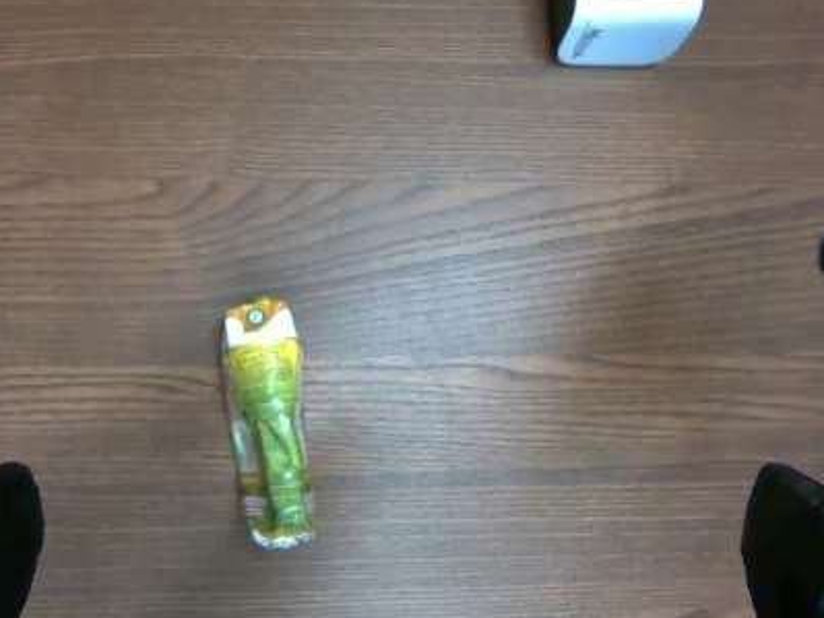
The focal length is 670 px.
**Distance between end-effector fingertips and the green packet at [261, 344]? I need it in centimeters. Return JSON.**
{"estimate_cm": 28.9}

